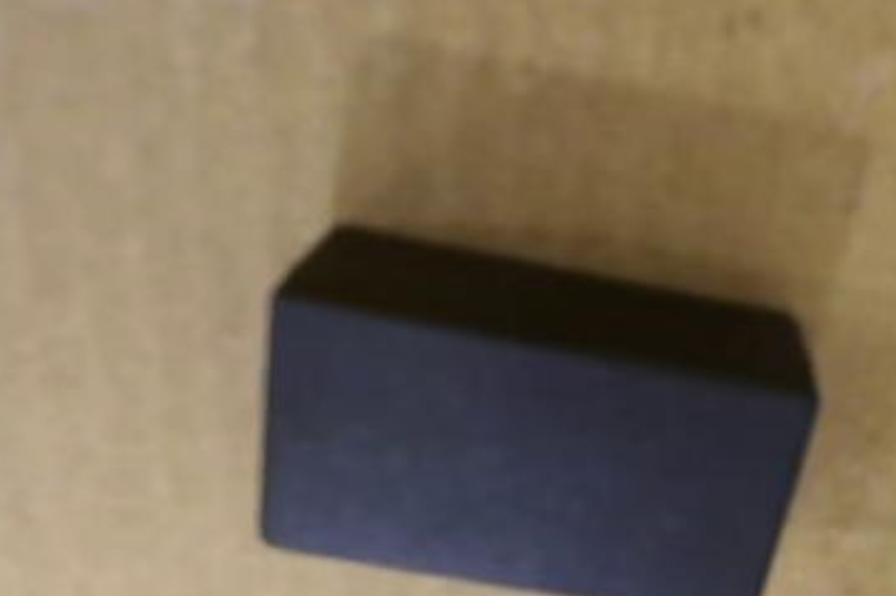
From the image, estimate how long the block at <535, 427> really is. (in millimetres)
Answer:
34
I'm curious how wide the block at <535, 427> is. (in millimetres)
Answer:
22
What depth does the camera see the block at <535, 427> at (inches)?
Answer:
5.3
